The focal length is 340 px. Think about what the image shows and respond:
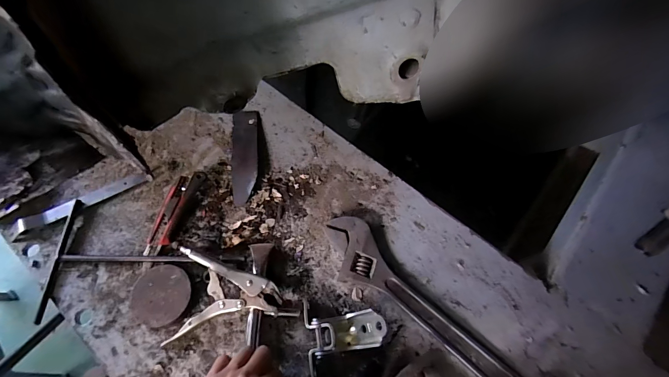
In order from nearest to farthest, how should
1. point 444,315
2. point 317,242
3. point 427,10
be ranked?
point 427,10
point 444,315
point 317,242

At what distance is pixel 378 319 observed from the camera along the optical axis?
43.4cm

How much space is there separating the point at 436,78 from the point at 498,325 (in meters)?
0.91

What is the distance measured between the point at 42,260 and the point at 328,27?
58.0cm

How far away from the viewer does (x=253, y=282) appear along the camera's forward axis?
47.2 centimetres

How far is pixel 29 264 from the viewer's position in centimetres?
51.6

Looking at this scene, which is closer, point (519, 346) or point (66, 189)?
point (519, 346)

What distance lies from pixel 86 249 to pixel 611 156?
98.1 centimetres

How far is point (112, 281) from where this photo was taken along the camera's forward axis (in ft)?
1.66

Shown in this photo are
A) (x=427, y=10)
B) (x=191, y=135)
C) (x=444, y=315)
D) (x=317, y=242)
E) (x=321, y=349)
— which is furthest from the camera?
(x=191, y=135)

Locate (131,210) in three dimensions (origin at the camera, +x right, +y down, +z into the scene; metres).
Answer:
(-0.333, 0.037, 0.556)

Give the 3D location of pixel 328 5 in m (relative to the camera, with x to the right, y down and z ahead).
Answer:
(-0.003, -0.101, 0.187)

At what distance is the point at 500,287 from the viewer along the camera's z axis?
20.34 inches

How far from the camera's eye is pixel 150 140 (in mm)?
610

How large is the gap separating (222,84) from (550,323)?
53.8 cm

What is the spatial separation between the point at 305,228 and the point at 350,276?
0.11m

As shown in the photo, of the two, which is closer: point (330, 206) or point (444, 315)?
point (444, 315)

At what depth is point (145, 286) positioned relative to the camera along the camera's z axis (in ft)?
1.59

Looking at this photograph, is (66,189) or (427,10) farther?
(66,189)

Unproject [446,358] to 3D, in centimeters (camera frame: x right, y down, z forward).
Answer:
(15.3, 23.2, 46.5)

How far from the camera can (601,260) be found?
537 millimetres

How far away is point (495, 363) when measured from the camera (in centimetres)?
46.2

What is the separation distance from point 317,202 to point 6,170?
0.41 meters
